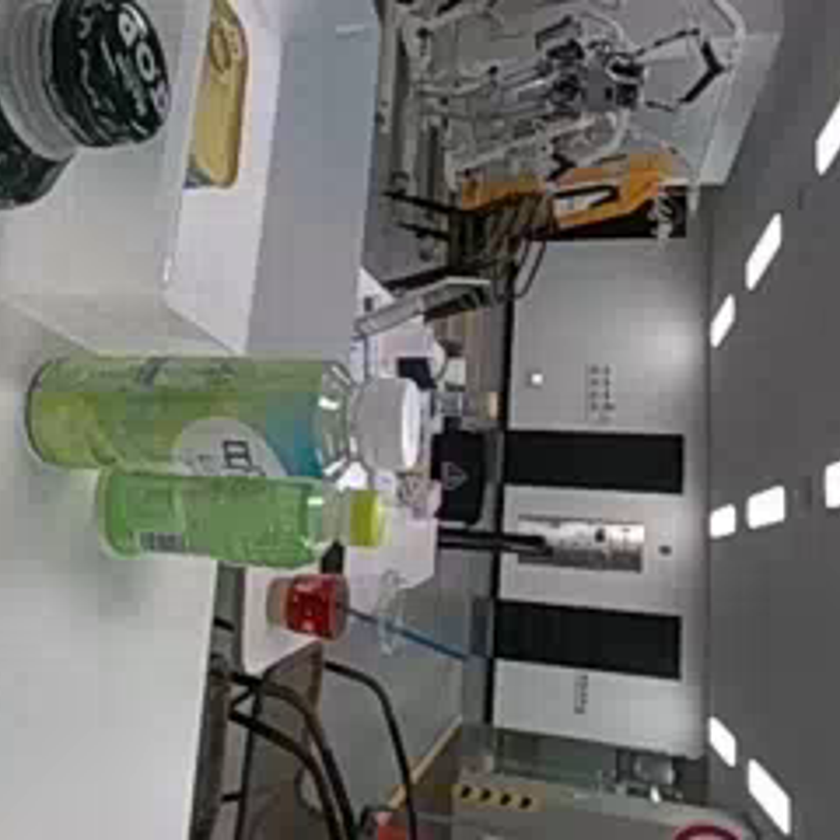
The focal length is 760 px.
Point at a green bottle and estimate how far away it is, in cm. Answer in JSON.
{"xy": [236, 519], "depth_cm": 39.3}
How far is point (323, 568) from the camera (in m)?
1.136
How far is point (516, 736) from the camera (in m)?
9.176
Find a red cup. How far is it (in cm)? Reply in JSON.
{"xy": [306, 596], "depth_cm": 90.3}
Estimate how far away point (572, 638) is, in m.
9.087
